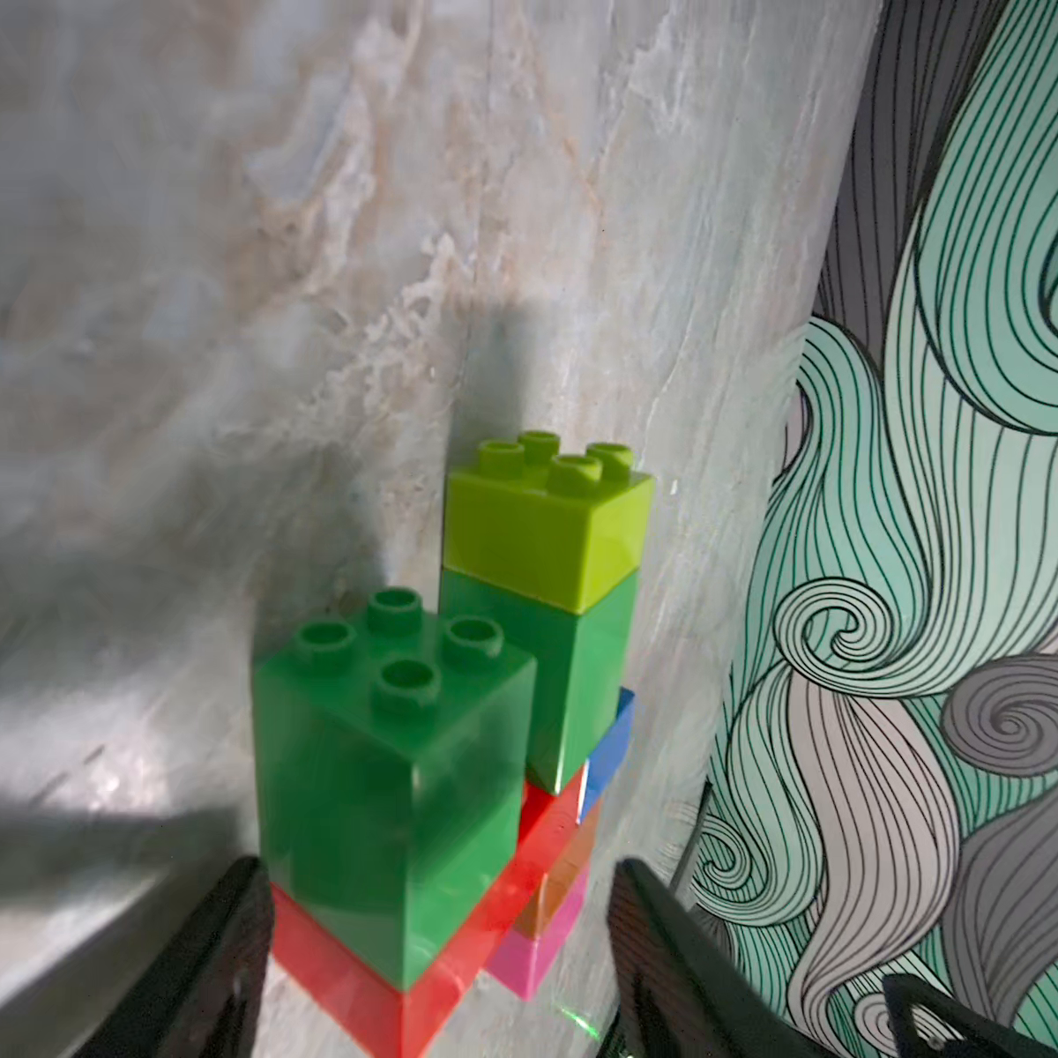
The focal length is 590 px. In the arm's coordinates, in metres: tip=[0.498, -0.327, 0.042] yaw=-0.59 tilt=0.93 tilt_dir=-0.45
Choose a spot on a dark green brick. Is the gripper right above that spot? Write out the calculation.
Dark green brick: pixel (382, 778)
Where the gripper would land: (441, 875)
Offset right in the picture ~ -0.012 m
Offset up in the picture ~ 0.025 m
Picture right, in the arm's axes = (cos(yaw), sin(yaw)) = (cos(-0.59), sin(-0.59)) = (0.831, -0.556)
Picture up, in the arm's axes = (-sin(yaw), cos(yaw)) = (0.556, 0.831)
Move = offset right * picture right + offset up * picture up = -0.012 * (0.831, -0.556) + 0.025 * (0.556, 0.831) = (0.004, 0.027) m
Target = tip + move = (0.498, -0.327) + (0.004, 0.027) = (0.502, -0.300) m
Distance to move = sqrt(0.004**2 + 0.027**2) = 0.027 m
Lined up (within 0.02 m)? 0.027 >= 0.02, so no
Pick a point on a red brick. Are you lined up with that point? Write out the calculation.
Red brick: pixel (382, 994)
Where the gripper would land: (441, 875)
Offset right in the picture ~ -0.014 m
Offset up in the picture ~ -0.010 m
Picture right, in the arm's axes = (cos(yaw), sin(yaw)) = (cos(-0.59), sin(-0.59)) = (0.831, -0.556)
Picture up, in the arm's axes = (-sin(yaw), cos(yaw)) = (0.556, 0.831)
Move = offset right * picture right + offset up * picture up = -0.014 * (0.831, -0.556) + (-0.010) * (0.556, 0.831) = (-0.017, -0.001) m
Target = tip + move = (0.498, -0.327) + (-0.017, -0.001) = (0.481, -0.328) m
Distance to move = sqrt((-0.017)**2 + (-0.001)**2) = 0.017 m
Lined up (within 0.02 m)? 0.017 < 0.02, so yes
